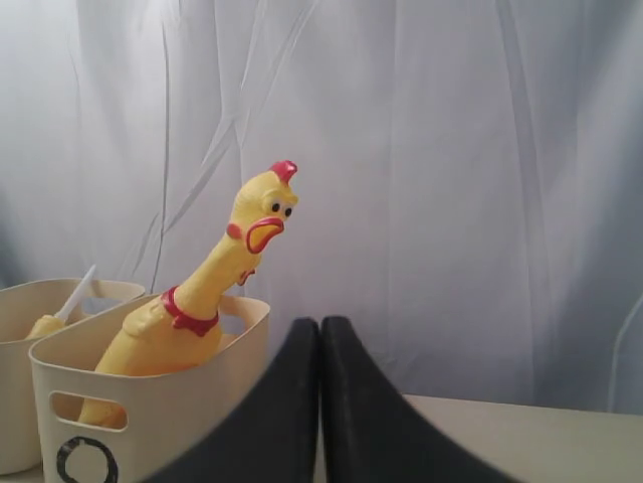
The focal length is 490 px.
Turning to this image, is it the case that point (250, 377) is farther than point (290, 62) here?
No

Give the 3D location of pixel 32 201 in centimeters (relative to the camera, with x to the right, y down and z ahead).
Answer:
(-52.6, -3.4, 91.4)

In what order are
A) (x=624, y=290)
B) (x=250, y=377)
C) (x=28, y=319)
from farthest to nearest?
(x=624, y=290)
(x=28, y=319)
(x=250, y=377)

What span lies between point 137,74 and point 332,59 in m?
0.332

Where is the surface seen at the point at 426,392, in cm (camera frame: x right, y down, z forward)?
(17.6, 28.5, 82.3)

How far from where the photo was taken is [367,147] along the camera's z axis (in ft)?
2.550

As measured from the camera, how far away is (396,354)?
0.823 meters

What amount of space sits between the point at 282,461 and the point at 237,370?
1.541 ft

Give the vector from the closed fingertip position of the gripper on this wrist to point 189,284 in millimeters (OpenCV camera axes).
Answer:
(-108, 21, 292)

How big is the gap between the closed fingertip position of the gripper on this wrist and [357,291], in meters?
0.706

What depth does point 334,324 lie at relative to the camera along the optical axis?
11.1cm

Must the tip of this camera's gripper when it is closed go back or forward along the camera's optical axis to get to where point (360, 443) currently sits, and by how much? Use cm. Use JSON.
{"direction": "back", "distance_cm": 5.3}

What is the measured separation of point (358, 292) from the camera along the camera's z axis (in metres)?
0.818

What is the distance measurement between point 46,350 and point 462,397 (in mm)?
618

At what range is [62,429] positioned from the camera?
43.7cm

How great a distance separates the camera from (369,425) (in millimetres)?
73

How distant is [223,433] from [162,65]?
2.762ft

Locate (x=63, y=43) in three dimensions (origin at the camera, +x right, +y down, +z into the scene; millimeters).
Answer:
(-436, -300, 850)

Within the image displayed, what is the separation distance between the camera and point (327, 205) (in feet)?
2.639

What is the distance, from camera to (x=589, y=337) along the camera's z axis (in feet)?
2.501

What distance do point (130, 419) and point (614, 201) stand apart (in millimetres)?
689

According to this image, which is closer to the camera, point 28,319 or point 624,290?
point 28,319

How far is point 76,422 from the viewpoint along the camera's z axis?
43.6cm

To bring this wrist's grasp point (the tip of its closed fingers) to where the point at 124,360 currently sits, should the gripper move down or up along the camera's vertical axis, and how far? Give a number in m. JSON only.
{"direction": "down", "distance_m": 0.085}

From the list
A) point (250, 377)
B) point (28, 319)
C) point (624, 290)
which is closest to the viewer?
point (250, 377)

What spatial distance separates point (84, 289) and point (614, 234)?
30.46 inches
